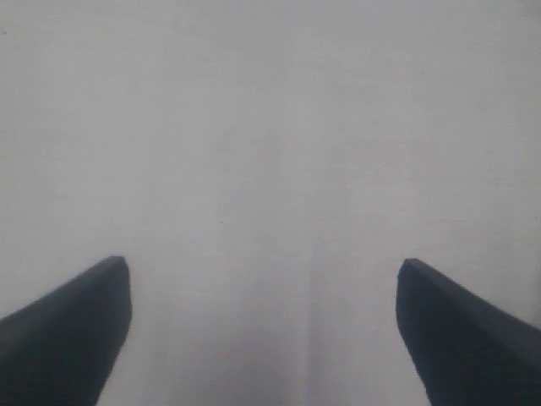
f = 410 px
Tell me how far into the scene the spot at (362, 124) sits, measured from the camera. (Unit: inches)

12.4

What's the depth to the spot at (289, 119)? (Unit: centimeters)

30.9

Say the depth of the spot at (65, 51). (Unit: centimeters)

30.4

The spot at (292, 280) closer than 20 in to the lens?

yes

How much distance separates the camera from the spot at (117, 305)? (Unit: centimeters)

10.9

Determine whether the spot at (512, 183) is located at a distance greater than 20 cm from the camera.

yes

